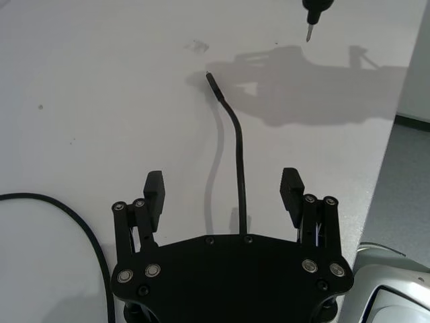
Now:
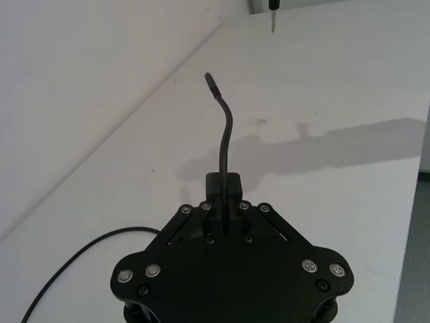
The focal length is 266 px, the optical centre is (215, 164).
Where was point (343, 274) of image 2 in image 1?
on the gripper
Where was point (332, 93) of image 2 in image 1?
[299, 15]
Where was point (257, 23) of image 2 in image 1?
out of view
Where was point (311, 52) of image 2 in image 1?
out of view
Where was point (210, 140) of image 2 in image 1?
[128, 68]
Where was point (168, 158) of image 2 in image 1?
[64, 90]
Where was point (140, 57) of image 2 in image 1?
out of view
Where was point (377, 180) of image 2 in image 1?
[340, 156]
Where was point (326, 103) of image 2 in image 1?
[291, 30]
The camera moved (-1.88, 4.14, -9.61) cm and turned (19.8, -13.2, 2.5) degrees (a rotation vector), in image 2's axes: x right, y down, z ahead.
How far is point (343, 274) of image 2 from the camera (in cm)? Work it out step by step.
Same point in image 1: it moves with the camera, so can't triangulate
Estimated depth: about 9.9 cm
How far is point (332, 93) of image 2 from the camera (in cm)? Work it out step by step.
Same point in image 1: (299, 15)
Lens distortion: small
Without the rotation = (299, 15) rotated by (-19.8, 13.2, -2.5) degrees = (353, 107)
Parallax in x = 353 - 332 = 21 px
Pixels from centre = 353 - 215 = 138 px
Depth = (focal length * move right - pixels from centre * move ahead) / parallax = (266 * (-1.88) - 138 * (-9.61)) / 21 = (-500.08 - (-1326.18)) / 21 = 826.1 / 21 = 39.3 cm
